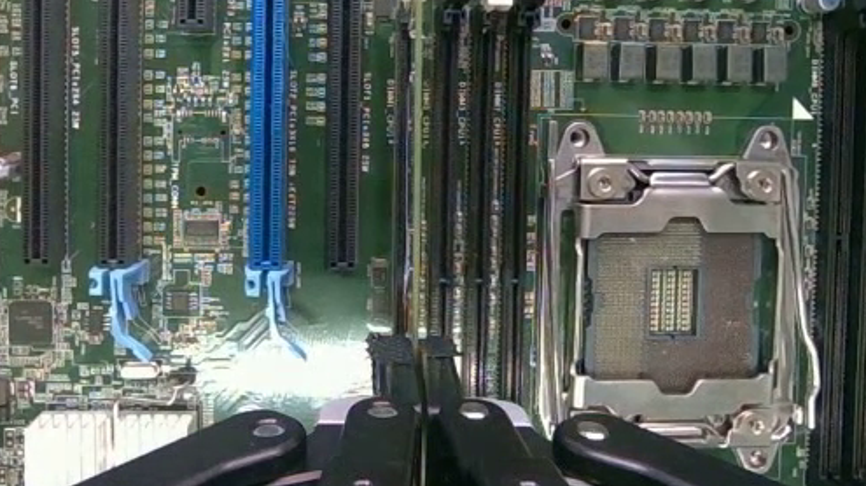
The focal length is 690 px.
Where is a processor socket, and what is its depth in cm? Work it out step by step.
Location: (672, 301)
Edge pixels: (539, 292), (805, 300)
Size in pixels = √((805 − 539)² + (300 − 292)²) = 266 px
Actual size ≈ 7.7 cm
Depth = focal length × actual size ÷ size in pixels = 690 × 7.7 ÷ 266 = 20.0 cm
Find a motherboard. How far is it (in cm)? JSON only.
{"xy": [240, 90], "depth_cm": 19.3}
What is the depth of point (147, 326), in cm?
19.4
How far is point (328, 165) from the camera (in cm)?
19.3
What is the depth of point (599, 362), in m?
0.20
